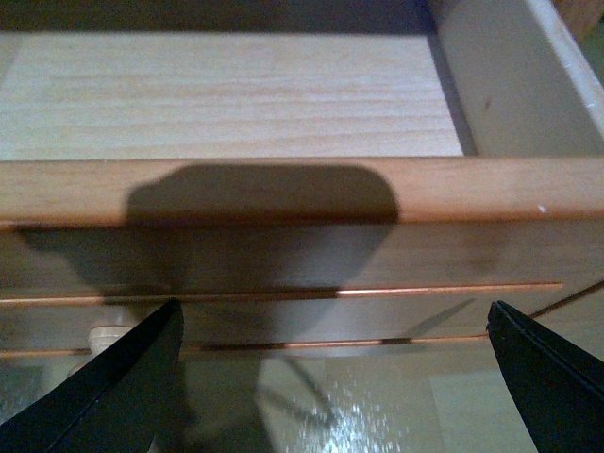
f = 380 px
The photo places the spot at <243, 51> at a depth of 24.0 cm.
The photo places the spot at <575, 171> at a depth of 7.5 cm.
The photo places the spot at <91, 419> at a depth of 6.5 cm.
The photo places the spot at <7, 139> at a depth of 20.4 cm.
The photo places the spot at <89, 241> at a depth of 7.1 cm.
The photo places the spot at <233, 113> at a depth of 21.6 cm.
The distance from the camera to the spot at <348, 187> is 7.0 cm.
